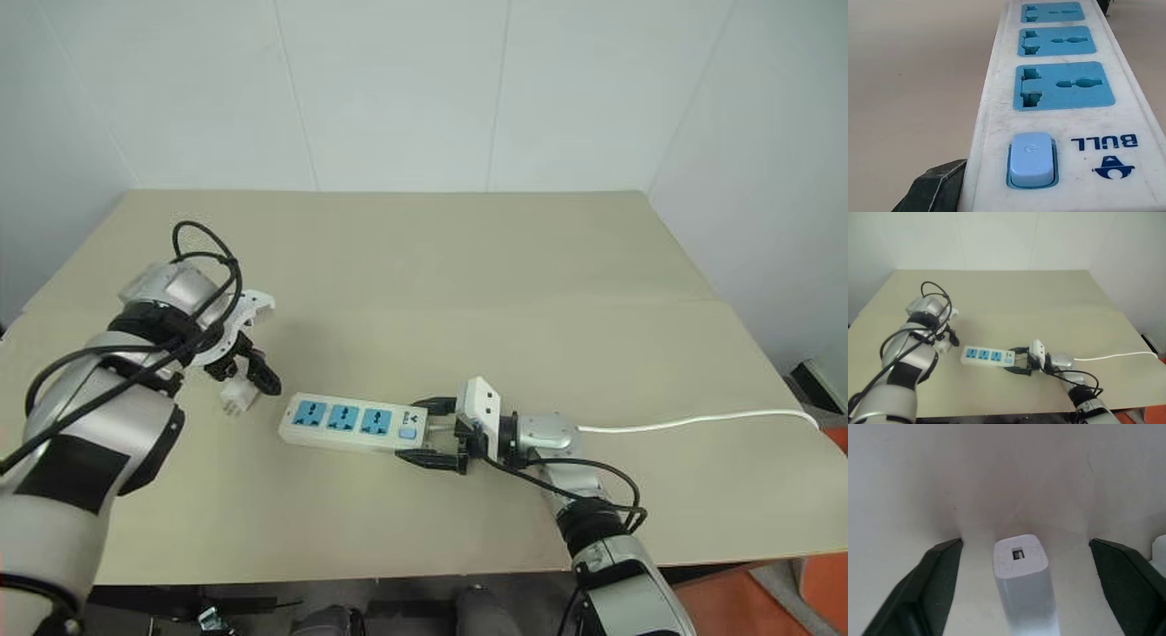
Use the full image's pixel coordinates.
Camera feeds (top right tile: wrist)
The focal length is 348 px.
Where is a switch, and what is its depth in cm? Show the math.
Location: (1032, 161)
Edges: (1010, 160), (1053, 160)
Size in the image = 1053 - 1010 = 43 px
Real size ≈ 1.0 cm
Distance = focal length * real size / size in the image = 348 * 1.0 / 43 = 8.1 cm
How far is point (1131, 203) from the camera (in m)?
0.075
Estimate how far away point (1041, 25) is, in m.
0.167
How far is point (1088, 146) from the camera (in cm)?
9.2
